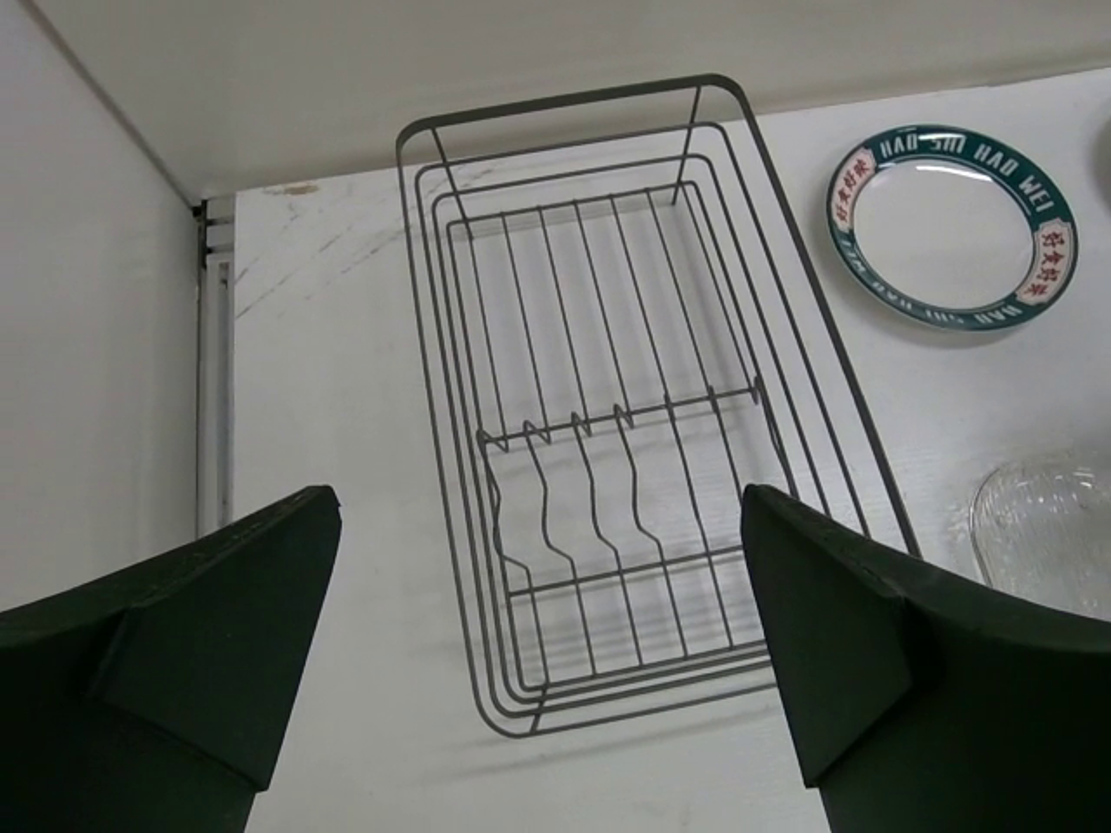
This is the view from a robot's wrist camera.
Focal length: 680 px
Would a ruler show the plate located at column 950, row 226 as wider than 8.1 cm? yes
how far apart the dish rack located at column 634, row 356 and the plate located at column 950, row 226
Report lengths in cm. 29.1 cm
depth from camera for the plate located at column 950, row 226
Report lengths in cm. 55.9 cm
How far back from the lens is the dish rack? Report lengths in cm. 52.7 cm
